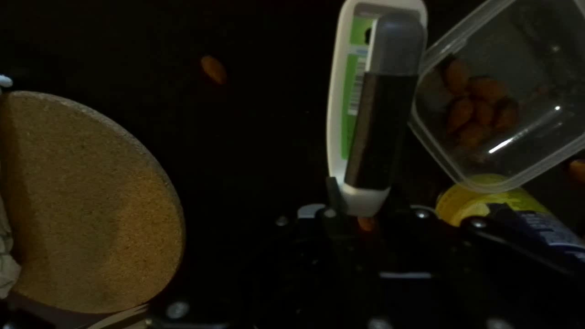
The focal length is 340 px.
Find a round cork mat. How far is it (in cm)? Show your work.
Location: (105, 205)
Opposite edges: (6, 204), (178, 197)
Size in the image = sqrt((178 - 6)^2 + (204 - 197)^2) = 172 px
Physical size: about 12.4 cm
Depth = focal length * physical size / size in the image = 340 * 12.4 / 172 = 24.5 cm
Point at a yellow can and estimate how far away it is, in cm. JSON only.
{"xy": [539, 219], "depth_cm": 16.1}
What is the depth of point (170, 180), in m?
0.23
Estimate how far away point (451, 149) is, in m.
0.20
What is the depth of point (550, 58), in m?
0.18
